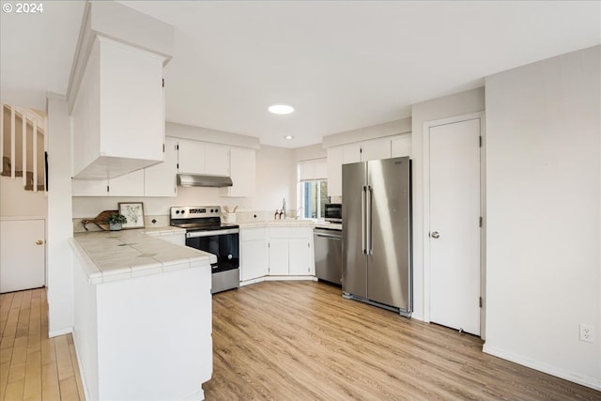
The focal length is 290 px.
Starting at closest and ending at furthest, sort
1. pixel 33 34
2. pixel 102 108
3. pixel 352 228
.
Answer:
pixel 102 108 → pixel 33 34 → pixel 352 228

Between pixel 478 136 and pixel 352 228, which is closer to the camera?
pixel 478 136

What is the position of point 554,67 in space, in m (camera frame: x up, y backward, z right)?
(0.99, -2.14, 1.90)

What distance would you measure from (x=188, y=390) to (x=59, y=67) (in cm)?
253

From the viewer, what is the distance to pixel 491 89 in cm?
243

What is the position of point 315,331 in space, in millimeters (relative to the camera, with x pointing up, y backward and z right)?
(-1278, -2807, 143)

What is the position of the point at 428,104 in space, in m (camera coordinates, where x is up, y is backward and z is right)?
(1.02, -3.04, 1.36)

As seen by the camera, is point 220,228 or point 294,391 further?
point 220,228

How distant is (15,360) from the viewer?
233 centimetres

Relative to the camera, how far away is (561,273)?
2098mm

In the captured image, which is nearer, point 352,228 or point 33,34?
point 33,34

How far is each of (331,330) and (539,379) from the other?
161cm

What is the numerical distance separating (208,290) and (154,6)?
65.0 inches

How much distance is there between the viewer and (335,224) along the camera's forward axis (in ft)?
14.2

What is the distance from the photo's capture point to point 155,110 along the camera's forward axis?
5.53ft

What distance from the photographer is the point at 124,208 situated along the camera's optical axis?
3.70 meters

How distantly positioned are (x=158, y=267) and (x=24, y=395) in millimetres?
1443

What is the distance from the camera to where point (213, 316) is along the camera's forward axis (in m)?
3.16

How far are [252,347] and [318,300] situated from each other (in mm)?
1339

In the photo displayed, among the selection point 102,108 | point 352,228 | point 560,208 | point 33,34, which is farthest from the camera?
point 352,228

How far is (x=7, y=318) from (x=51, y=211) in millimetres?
1488

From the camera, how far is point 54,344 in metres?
2.61

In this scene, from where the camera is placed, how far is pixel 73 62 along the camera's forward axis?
84.4 inches
